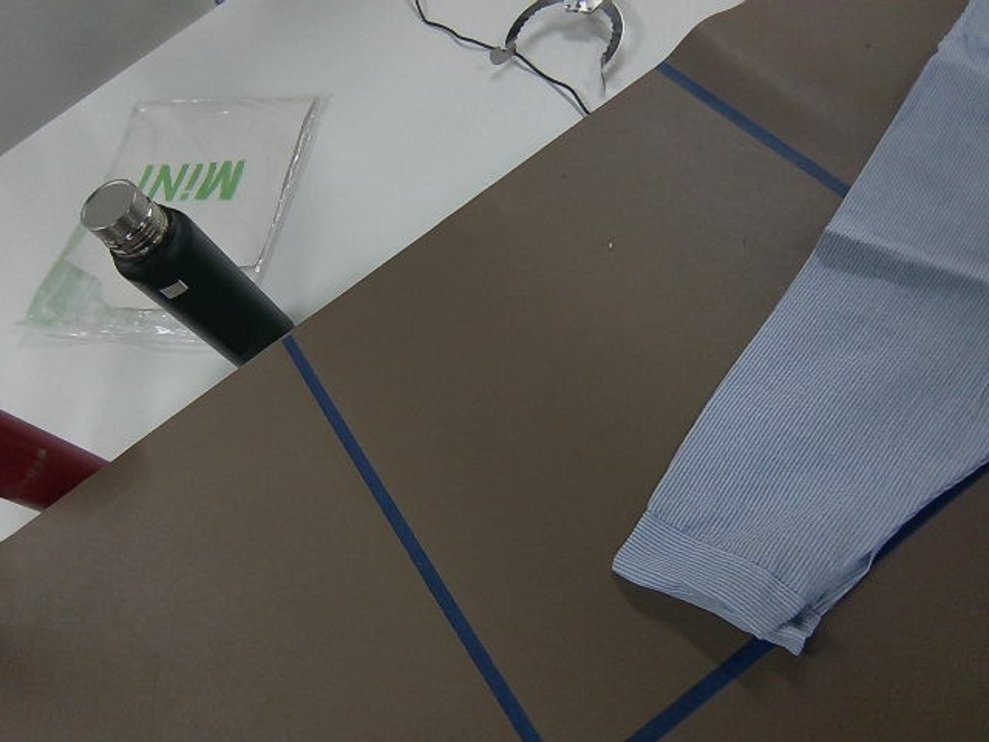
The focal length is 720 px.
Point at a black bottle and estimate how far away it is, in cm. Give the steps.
Location: (163, 254)
Endpoints: (153, 300), (211, 242)
Apparent size = √((211 − 153)² + (300 − 242)²) = 82 px
Real size ≈ 6.7 cm
Depth = focal length × real size / apparent size = 720 × 6.7 / 82 = 58.8 cm
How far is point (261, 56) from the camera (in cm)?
96.8
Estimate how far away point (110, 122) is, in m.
0.989
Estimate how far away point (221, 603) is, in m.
0.510
